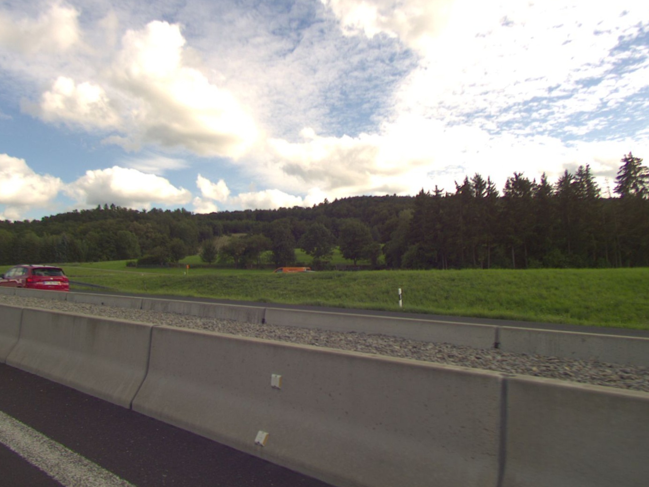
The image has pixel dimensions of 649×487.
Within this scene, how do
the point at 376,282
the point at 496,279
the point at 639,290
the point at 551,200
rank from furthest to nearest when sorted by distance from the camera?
the point at 551,200
the point at 376,282
the point at 496,279
the point at 639,290

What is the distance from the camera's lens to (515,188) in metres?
78.8

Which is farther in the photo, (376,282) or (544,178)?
(544,178)

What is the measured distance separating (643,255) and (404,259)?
35.5 meters

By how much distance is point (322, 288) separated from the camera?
95.5 feet

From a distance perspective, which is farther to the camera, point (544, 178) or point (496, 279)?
point (544, 178)

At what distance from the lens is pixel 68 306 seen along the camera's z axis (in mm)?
9540

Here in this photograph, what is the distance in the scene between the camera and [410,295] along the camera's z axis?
2483cm

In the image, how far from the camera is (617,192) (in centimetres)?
7809

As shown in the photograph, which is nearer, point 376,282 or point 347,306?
point 347,306

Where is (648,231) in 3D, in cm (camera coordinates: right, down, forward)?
(4901, -160, 7472)

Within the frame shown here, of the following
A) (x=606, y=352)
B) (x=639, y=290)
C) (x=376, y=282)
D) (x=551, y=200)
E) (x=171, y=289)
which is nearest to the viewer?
(x=606, y=352)

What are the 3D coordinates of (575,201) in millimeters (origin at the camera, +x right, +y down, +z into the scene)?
(39534, -6374, 77359)

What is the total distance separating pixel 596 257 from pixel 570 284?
62.0 m

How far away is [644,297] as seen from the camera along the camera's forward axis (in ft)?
64.2

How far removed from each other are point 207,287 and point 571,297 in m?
24.0

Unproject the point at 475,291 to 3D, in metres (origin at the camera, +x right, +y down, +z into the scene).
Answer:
(7.48, 2.33, 23.90)

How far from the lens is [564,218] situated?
254 feet

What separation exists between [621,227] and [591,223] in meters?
5.84

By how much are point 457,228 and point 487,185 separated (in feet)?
26.7

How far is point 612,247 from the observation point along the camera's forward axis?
73242 millimetres

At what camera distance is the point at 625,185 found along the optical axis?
254ft

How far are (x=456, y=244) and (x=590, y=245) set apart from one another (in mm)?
19751
